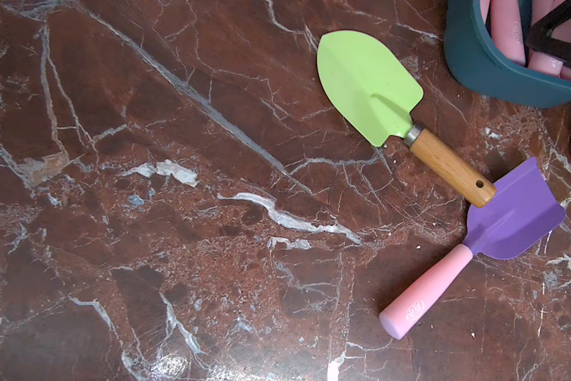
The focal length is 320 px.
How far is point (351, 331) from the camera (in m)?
0.281
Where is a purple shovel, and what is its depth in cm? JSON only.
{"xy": [504, 227], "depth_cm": 30.3}
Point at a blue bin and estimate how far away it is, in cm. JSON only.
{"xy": [479, 65], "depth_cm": 25.9}
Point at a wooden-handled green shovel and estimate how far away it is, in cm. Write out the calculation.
Pixel: (370, 87)
Opposite edges: (324, 35), (470, 202)
Size in the image = sqrt((470 - 324)**2 + (202 - 35)**2) = 222 px
Real size ~ 18.4 cm
Depth = focal length * real size / size in the image = 320 * 18.4 / 222 = 26.5 cm
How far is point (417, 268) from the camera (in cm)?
29.4
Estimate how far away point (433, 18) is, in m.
0.295
